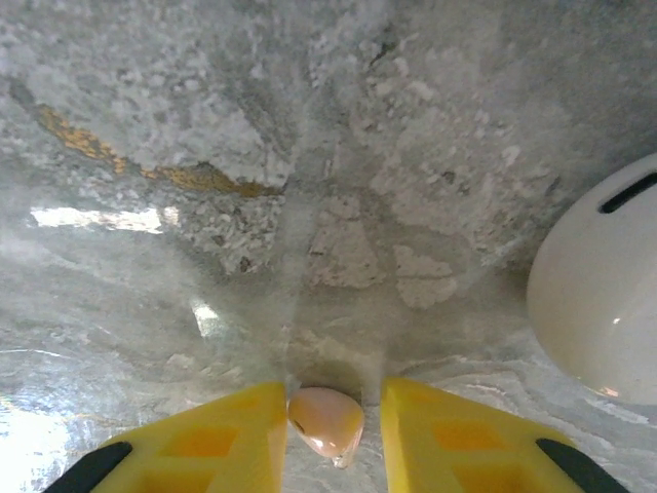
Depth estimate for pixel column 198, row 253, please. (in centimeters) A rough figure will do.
7 centimeters
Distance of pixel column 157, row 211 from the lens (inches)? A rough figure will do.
3 inches
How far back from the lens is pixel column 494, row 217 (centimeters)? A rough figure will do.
7 centimeters
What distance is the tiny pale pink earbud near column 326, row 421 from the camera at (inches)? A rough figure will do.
4 inches
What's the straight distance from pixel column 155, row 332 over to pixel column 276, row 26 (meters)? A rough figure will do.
0.06 meters
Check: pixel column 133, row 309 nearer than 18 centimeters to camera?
yes
